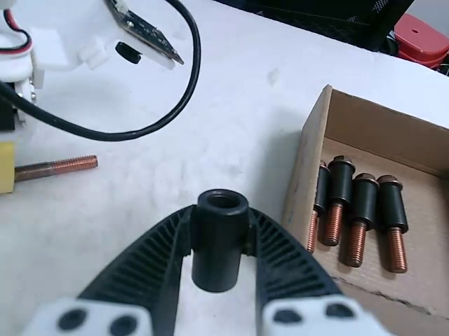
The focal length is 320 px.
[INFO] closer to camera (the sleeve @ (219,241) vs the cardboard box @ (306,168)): The sleeve.
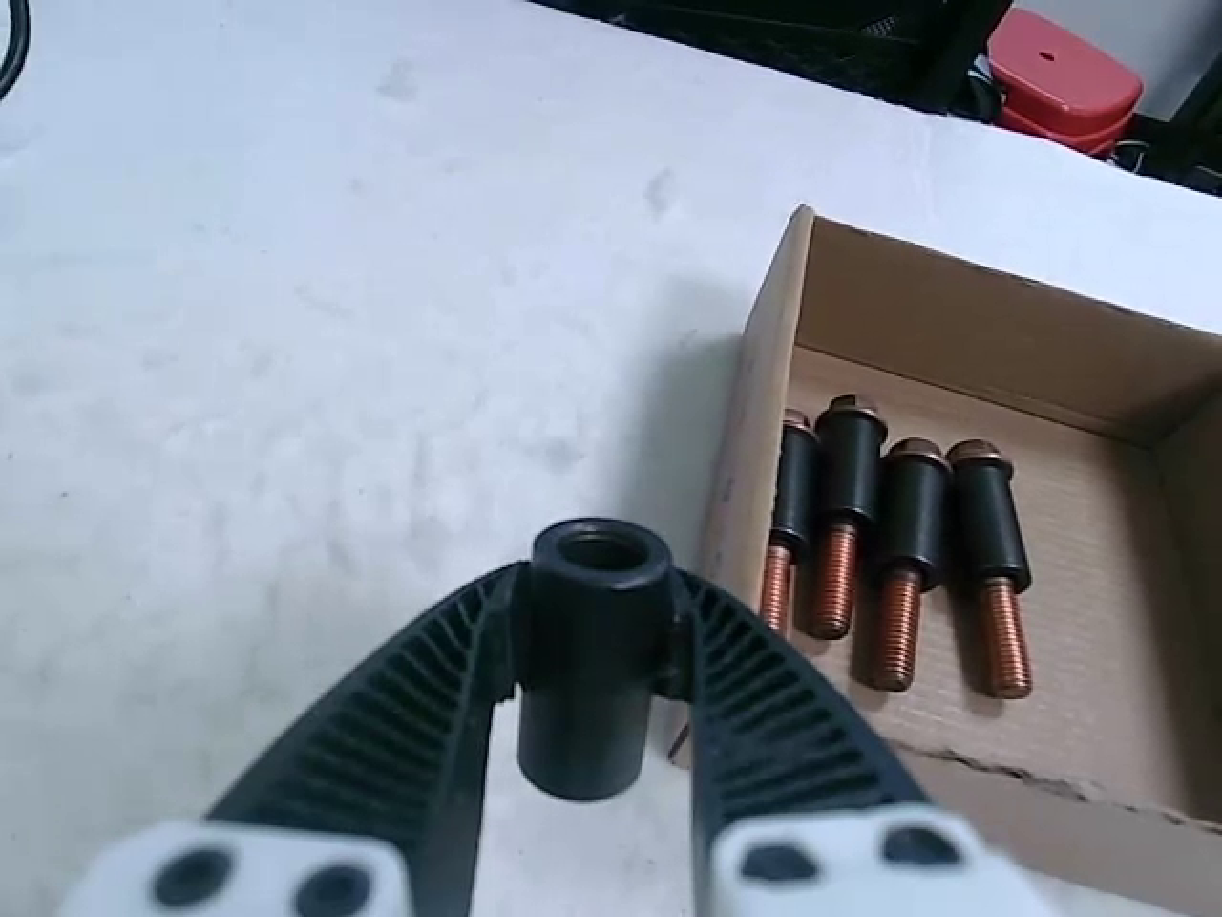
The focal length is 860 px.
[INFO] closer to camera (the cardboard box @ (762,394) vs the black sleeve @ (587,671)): The black sleeve.
